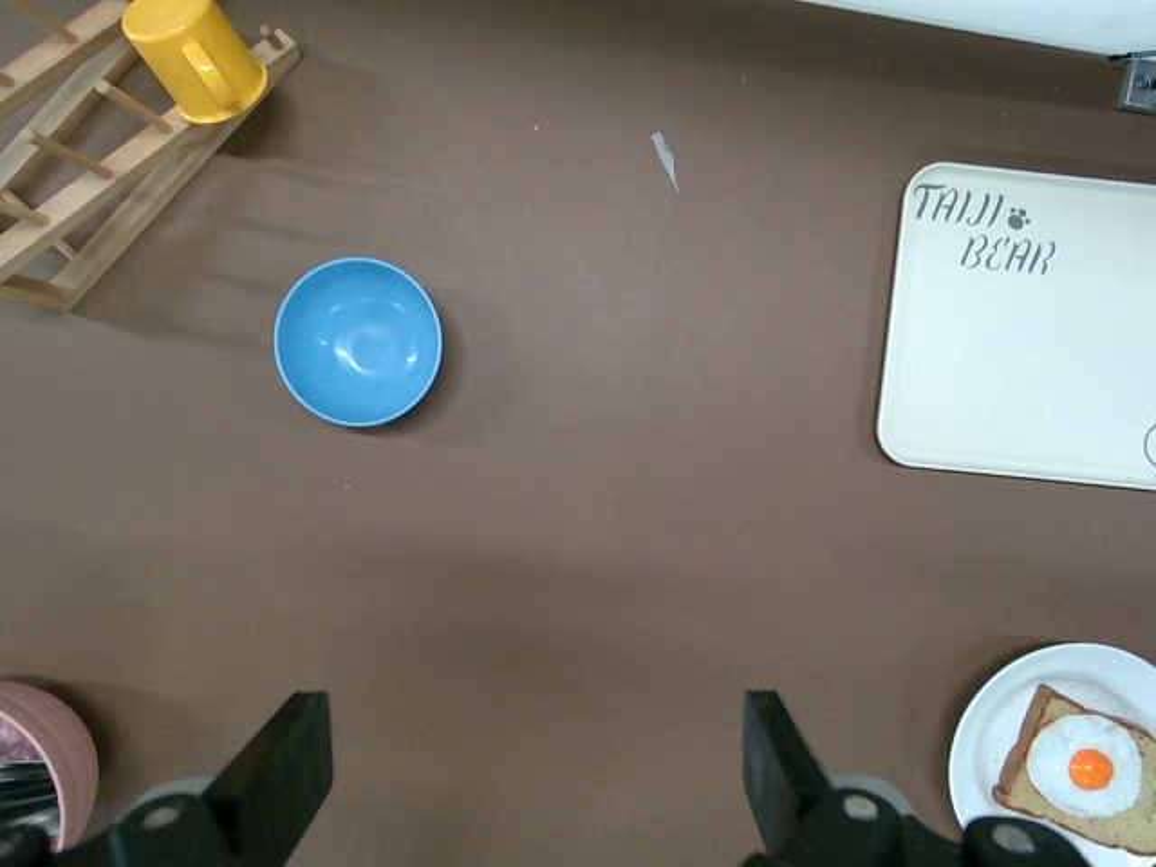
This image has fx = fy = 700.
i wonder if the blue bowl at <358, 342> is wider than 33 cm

nope

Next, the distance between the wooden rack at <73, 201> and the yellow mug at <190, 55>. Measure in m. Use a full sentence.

The wooden rack at <73, 201> and the yellow mug at <190, 55> sit about 0.147 m from each other.

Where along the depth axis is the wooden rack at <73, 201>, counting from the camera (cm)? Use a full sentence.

In this image, the depth of the wooden rack at <73, 201> is roughly 52.5 cm.

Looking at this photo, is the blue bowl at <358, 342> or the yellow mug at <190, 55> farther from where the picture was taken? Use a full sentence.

Comparing the blue bowl at <358, 342> with the yellow mug at <190, 55>, the object at greater depth is the blue bowl.

